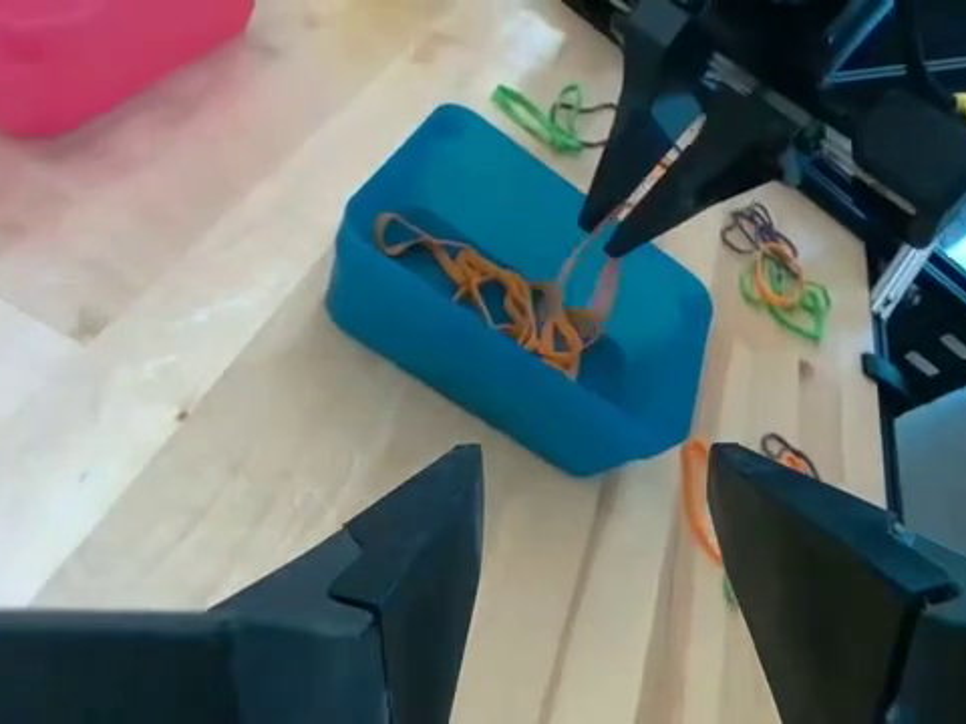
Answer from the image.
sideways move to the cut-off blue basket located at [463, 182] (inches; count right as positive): -2.0
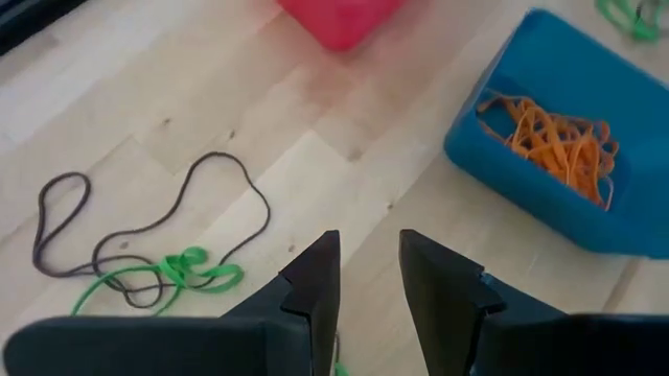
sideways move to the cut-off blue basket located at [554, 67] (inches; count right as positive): 6.9
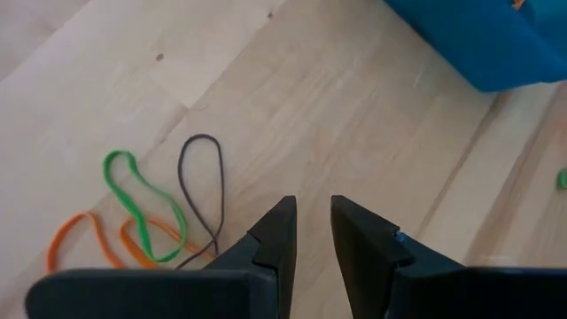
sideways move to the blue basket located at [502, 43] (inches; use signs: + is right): 5.5
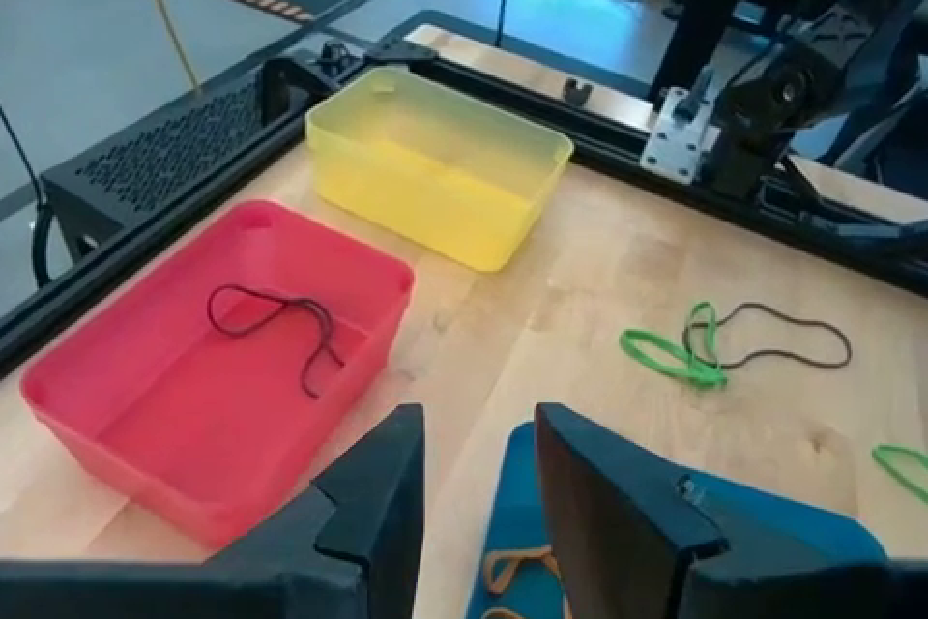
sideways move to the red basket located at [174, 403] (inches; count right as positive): -6.1
